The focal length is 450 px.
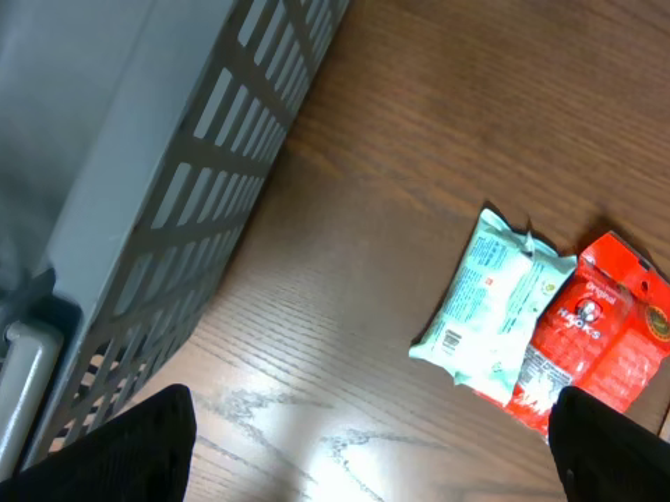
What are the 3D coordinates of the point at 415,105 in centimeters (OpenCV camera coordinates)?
(6.5, -11.7, 35.8)

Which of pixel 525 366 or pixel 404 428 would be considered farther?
pixel 404 428

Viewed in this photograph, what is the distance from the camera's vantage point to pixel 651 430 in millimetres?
360

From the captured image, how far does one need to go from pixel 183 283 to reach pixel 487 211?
0.235 m

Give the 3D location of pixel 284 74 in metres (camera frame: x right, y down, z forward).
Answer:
(-0.026, -0.092, 0.239)

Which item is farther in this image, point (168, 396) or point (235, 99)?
point (235, 99)

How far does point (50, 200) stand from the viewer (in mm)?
366

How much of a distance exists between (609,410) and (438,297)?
0.296 meters

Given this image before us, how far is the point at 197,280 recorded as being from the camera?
0.278 m

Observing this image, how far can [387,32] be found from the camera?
35.6cm

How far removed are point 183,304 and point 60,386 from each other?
16.7cm

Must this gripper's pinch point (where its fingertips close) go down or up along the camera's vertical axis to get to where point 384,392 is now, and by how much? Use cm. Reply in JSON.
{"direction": "down", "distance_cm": 8.6}

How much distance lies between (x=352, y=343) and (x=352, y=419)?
66 millimetres

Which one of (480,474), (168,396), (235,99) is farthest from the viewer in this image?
(480,474)

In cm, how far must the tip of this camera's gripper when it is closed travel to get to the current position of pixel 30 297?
7.8

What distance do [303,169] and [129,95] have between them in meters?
0.272

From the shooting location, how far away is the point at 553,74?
1.133 feet

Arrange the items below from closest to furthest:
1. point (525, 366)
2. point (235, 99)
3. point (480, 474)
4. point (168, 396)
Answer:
point (168, 396) → point (235, 99) → point (525, 366) → point (480, 474)

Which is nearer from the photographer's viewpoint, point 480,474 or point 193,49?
point 193,49

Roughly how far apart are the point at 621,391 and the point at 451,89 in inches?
10.57

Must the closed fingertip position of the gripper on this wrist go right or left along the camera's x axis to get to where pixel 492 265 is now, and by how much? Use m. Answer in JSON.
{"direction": "right", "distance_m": 0.114}

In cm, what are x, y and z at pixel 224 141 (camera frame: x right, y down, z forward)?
(-4.6, -4.6, 19.6)

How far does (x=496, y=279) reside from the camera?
33.8 cm

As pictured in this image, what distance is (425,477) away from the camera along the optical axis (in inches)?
15.11

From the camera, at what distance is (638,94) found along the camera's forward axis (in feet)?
1.114

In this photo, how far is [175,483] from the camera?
0.311 feet

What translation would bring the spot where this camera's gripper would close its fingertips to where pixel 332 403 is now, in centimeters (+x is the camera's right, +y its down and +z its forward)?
(-0.7, 9.6, 29.1)
